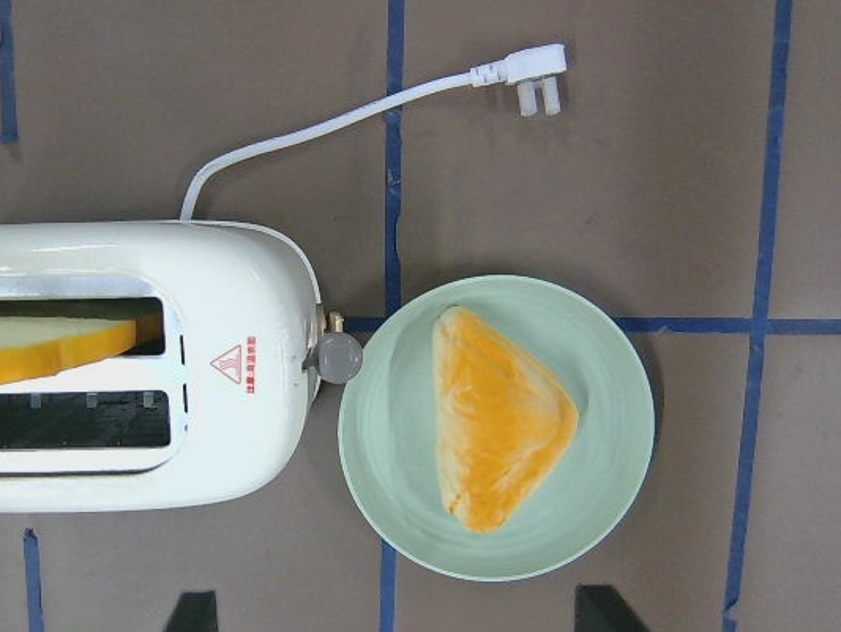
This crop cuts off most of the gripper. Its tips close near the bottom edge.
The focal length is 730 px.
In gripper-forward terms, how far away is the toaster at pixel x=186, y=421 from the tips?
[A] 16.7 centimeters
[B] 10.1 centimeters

[A] 16.7 centimeters

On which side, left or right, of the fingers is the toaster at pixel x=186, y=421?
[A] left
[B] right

[A] left

